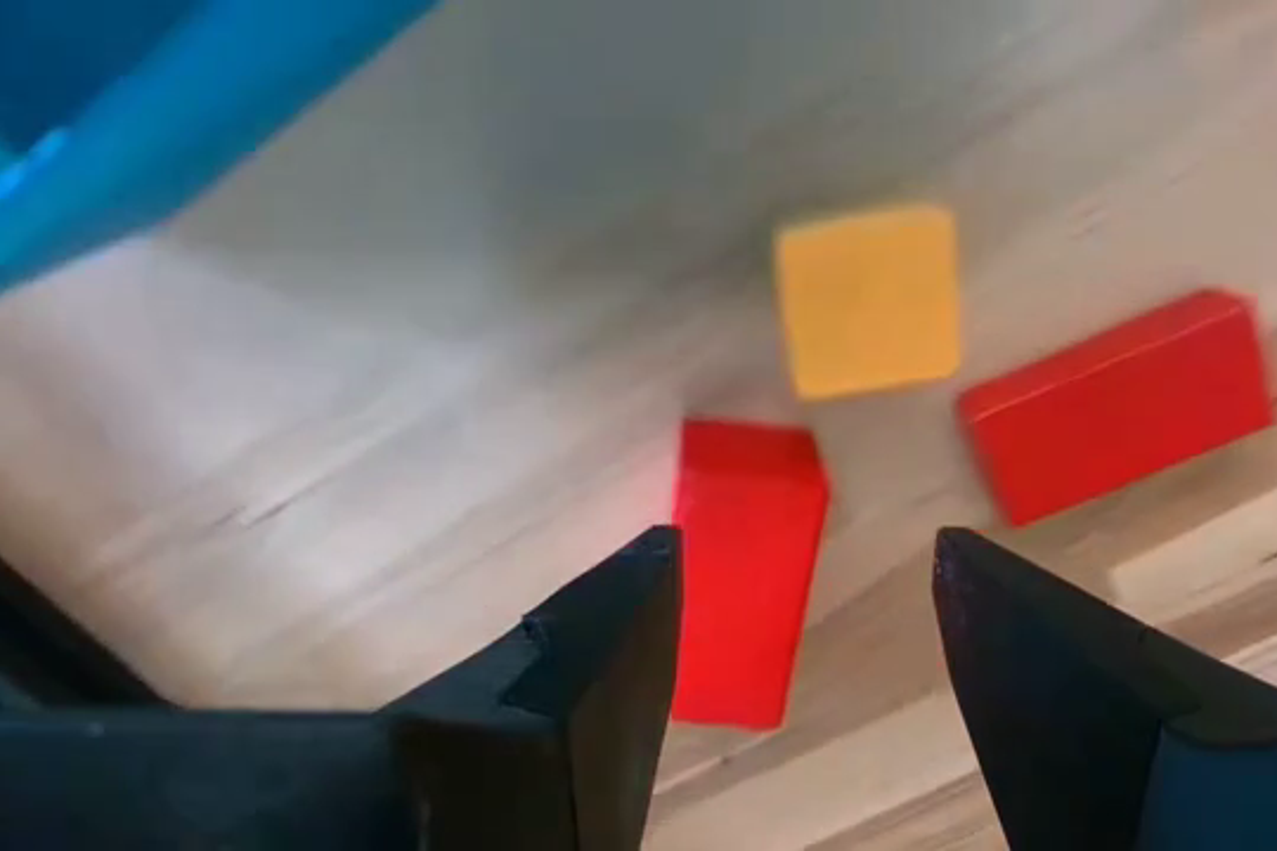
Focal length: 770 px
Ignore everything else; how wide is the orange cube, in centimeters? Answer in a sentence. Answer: The orange cube measures 3.1 centimetres across.
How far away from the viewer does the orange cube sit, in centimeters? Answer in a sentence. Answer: The image puts the orange cube at a depth of 13.0 centimetres.
